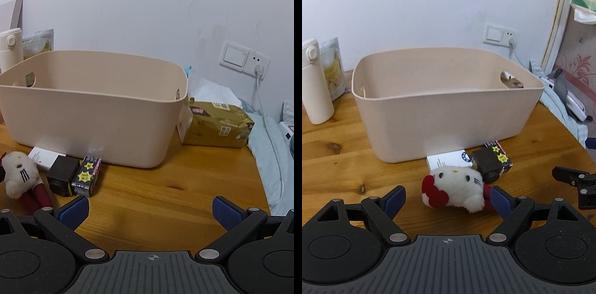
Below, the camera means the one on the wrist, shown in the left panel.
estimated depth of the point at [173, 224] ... 22 centimeters
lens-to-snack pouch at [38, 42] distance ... 42 centimeters
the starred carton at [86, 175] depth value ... 23 centimeters
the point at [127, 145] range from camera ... 25 centimeters
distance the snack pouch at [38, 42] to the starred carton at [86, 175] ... 45 centimeters
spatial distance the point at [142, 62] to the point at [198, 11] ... 33 centimeters
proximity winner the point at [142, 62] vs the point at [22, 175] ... The point at [22, 175]
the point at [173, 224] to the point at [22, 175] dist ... 19 centimeters
